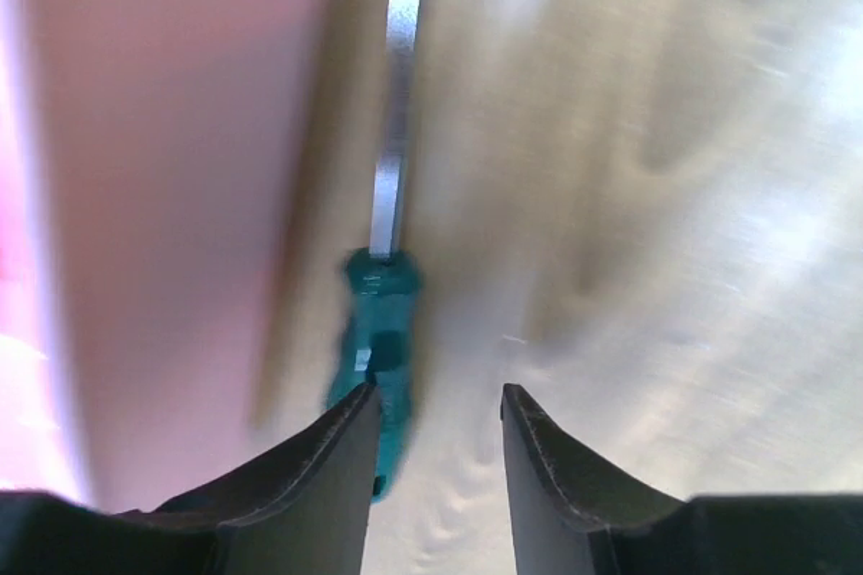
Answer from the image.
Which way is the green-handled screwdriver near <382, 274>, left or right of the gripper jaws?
left

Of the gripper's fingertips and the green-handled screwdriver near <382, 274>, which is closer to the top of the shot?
the green-handled screwdriver near <382, 274>

